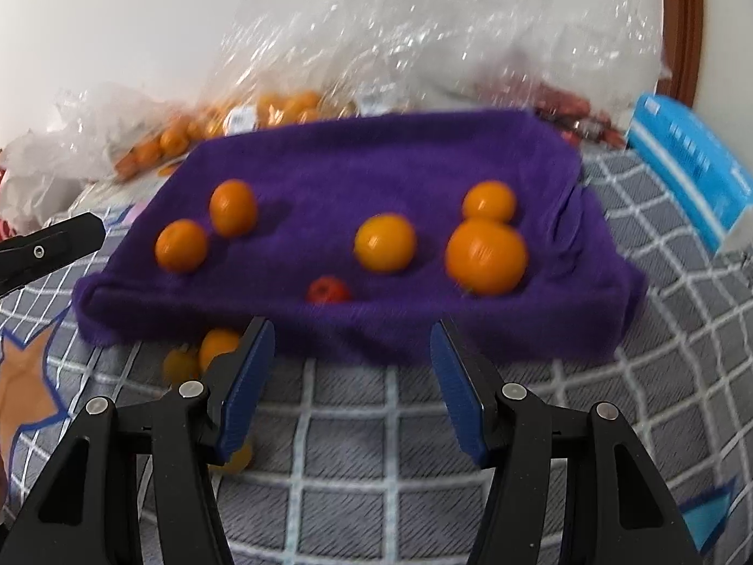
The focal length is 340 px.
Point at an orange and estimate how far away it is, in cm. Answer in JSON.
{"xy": [486, 255], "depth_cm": 15.3}
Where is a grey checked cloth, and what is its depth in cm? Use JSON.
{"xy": [359, 479], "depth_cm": 11.9}
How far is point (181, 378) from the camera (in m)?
0.152
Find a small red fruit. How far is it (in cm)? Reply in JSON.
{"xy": [326, 290], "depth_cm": 17.3}
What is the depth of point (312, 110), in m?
0.352
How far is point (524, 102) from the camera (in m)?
0.268
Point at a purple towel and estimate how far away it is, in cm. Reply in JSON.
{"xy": [317, 179], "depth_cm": 28.3}
